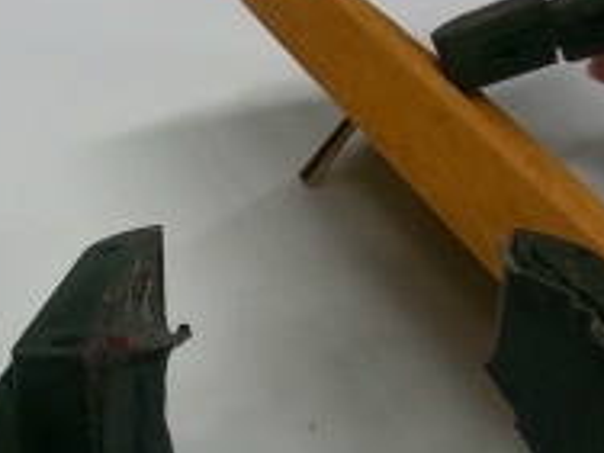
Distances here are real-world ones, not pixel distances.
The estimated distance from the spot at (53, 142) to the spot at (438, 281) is 14.4 cm.
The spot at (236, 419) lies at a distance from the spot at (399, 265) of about 8.1 cm.
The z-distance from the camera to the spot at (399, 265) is 23.9 cm.
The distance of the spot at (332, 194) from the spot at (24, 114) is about 11.8 cm.
